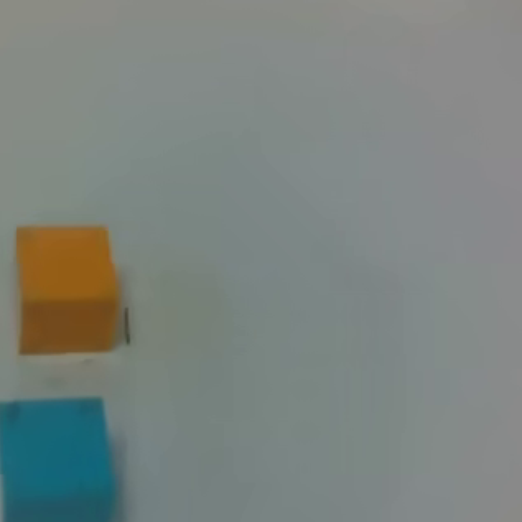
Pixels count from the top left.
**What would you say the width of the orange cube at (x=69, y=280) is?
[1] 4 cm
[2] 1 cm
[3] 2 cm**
1

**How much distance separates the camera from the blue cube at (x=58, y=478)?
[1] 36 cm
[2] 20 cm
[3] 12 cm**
1

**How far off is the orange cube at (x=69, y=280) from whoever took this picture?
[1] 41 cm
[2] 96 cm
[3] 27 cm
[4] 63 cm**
1

